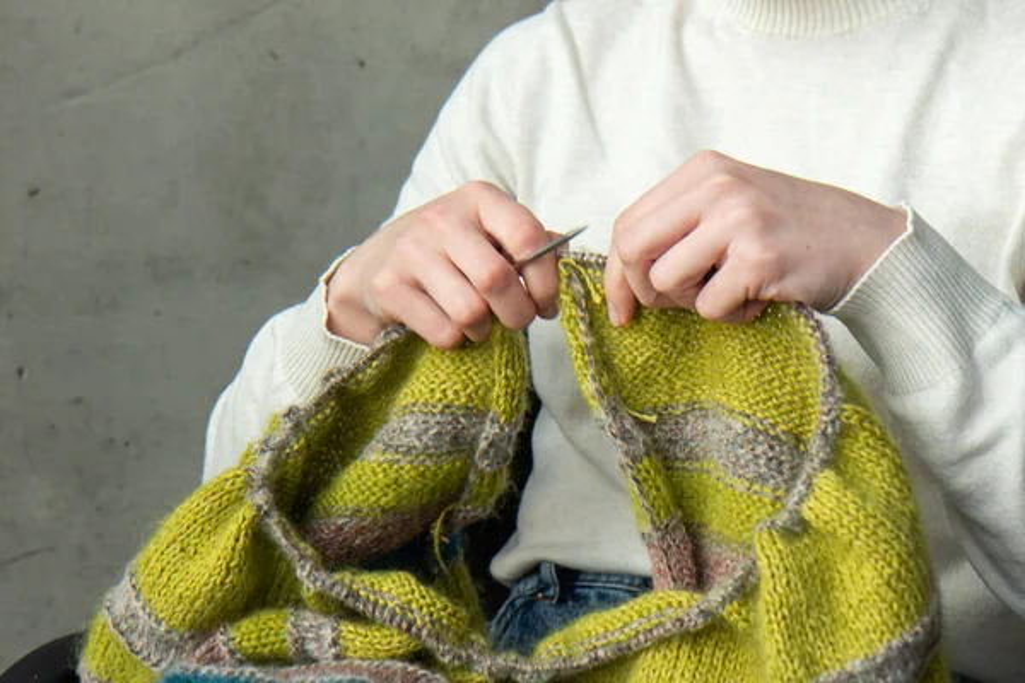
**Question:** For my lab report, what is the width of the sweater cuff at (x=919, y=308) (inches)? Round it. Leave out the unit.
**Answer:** 3

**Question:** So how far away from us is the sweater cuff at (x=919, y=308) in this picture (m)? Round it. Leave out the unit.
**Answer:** 0.93

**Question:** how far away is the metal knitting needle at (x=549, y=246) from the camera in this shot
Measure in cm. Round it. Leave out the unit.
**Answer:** 96

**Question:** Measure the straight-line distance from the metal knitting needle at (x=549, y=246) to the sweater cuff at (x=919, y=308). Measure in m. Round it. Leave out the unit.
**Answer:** 0.20

